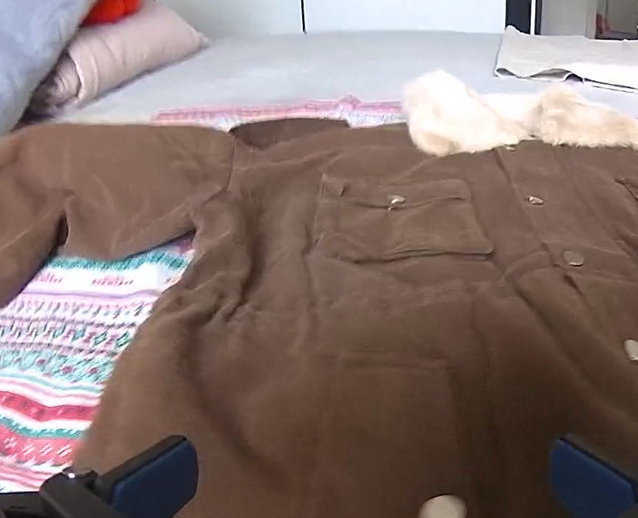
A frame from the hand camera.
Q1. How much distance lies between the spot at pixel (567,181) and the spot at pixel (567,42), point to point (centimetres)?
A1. I'd say 105.7 centimetres.

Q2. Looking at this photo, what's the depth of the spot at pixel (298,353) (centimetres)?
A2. The camera is 25.4 centimetres from the spot at pixel (298,353).

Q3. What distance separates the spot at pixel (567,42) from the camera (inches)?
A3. Estimated at 49.7 inches.

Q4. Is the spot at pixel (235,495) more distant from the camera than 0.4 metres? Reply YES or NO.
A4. NO.

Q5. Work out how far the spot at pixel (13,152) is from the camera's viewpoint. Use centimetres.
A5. 42.5 centimetres.

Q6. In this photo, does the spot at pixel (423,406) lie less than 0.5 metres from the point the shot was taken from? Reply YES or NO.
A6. YES.

